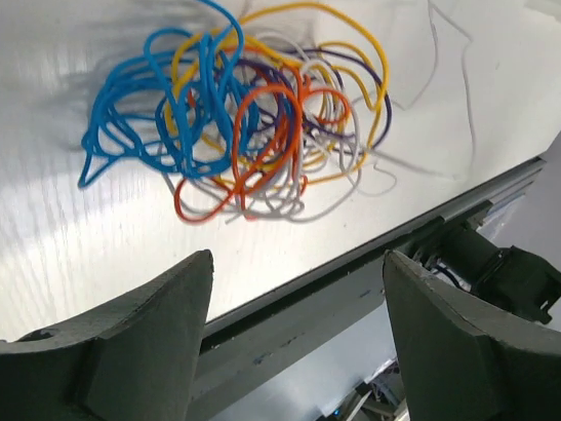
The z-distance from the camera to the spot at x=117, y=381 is 7 centimetres.
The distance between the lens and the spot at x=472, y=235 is 52 centimetres.
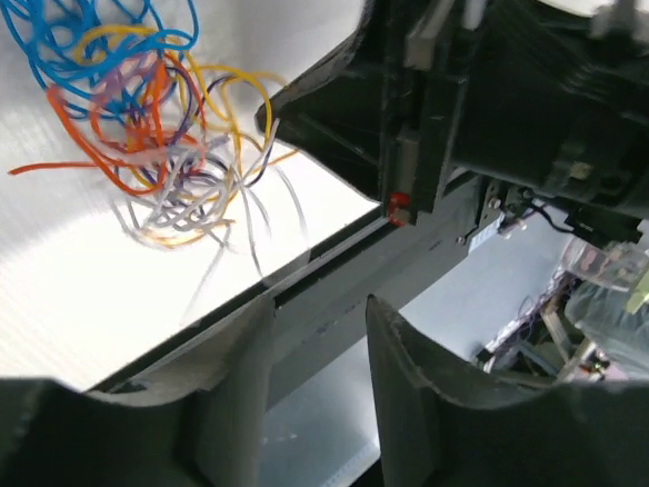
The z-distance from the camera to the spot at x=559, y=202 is 49 centimetres.
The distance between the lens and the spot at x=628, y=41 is 13 centimetres.
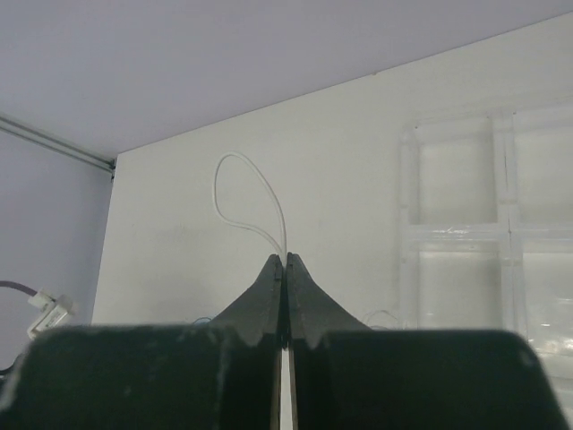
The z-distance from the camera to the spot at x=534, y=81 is 51 centimetres.
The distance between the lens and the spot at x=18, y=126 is 79 centimetres.
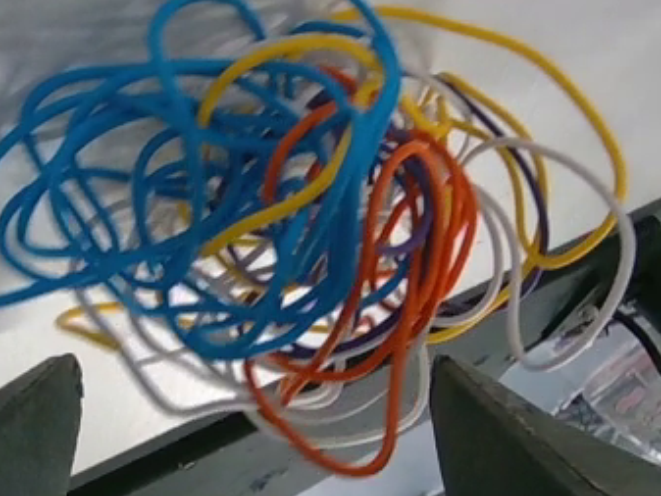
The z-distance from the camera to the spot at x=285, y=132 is 12 centimetres.
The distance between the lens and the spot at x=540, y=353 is 53 centimetres.
